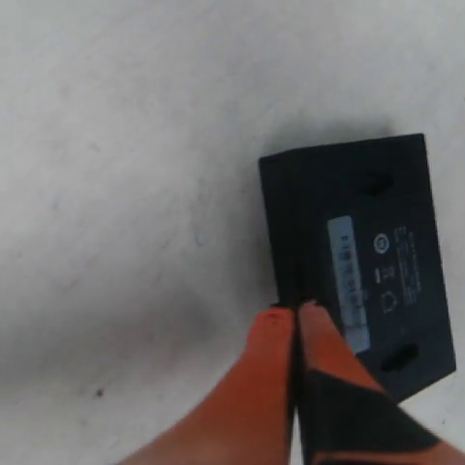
(1) I want to know the distance between the gripper fingertips and the black network box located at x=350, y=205. Measure in millimeters. Just the number.
Solution: 40
